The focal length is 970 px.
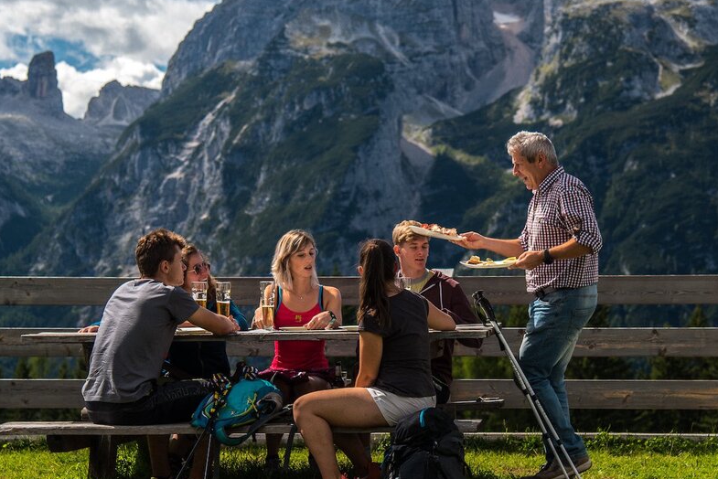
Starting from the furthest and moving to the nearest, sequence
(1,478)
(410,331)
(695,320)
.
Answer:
(695,320), (1,478), (410,331)

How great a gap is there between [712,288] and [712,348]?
66cm

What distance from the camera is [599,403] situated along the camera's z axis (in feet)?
34.7

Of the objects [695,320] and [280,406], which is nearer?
[280,406]

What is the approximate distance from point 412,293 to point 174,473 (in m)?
2.84

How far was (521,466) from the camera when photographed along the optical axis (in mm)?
9666

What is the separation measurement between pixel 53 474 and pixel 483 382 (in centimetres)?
448

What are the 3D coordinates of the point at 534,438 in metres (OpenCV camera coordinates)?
(1.93, 2.19, 10.51)

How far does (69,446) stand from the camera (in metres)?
8.27

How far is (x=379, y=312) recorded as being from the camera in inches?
290

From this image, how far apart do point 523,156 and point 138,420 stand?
392 centimetres

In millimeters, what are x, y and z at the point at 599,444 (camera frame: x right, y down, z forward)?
(2667, 2276, 10561)

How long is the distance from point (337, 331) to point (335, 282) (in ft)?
7.94

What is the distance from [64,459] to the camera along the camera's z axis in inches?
401

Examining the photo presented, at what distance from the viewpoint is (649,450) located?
1049 centimetres

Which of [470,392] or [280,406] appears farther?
[470,392]

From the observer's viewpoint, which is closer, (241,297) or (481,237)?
(481,237)

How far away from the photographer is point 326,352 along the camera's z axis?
10.4 m

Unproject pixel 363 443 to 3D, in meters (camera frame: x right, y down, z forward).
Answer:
(0.04, 1.74, 8.19)

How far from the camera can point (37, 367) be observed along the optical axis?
249 feet

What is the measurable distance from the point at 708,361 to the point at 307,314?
4522cm

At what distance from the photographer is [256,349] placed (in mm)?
9360

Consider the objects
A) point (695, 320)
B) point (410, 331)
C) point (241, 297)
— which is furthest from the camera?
point (695, 320)
